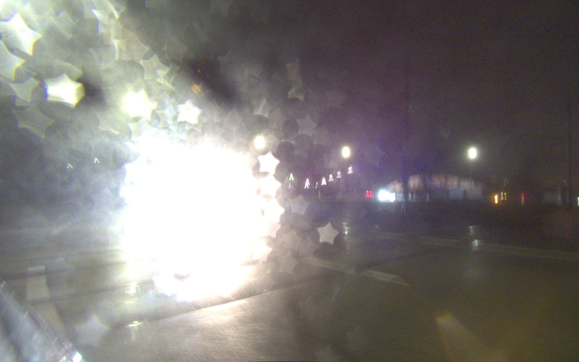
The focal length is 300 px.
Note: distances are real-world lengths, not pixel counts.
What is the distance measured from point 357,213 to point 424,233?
6.92m

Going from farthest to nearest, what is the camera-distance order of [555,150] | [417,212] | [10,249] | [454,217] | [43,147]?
[555,150]
[43,147]
[417,212]
[454,217]
[10,249]

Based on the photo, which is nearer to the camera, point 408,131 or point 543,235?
point 543,235

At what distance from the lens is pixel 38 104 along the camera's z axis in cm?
2578

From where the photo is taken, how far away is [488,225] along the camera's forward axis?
478 inches

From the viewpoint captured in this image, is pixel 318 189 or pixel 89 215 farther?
pixel 318 189

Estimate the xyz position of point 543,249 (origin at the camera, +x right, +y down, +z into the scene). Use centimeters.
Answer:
(631, 165, 734)

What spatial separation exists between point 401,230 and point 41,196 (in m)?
46.4

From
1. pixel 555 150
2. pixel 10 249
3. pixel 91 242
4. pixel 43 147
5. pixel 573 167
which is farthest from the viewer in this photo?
pixel 555 150

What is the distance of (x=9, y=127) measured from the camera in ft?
58.6

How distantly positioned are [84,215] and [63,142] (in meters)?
10.6

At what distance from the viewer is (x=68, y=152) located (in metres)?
26.7

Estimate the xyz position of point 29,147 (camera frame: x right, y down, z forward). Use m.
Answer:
(-19.91, -2.49, 23.41)

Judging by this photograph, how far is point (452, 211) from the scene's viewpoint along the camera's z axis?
19079 mm

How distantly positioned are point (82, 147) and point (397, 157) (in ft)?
89.7

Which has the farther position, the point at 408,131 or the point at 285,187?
the point at 285,187

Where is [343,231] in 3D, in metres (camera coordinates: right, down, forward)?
(2.08, 1.77, 10.63)

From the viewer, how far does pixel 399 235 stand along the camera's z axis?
9.69 metres

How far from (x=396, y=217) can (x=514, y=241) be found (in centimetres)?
745

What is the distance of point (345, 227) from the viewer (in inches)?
454

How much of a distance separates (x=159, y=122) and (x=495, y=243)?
8864 mm

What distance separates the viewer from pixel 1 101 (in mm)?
16305

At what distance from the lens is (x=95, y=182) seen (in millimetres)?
48328
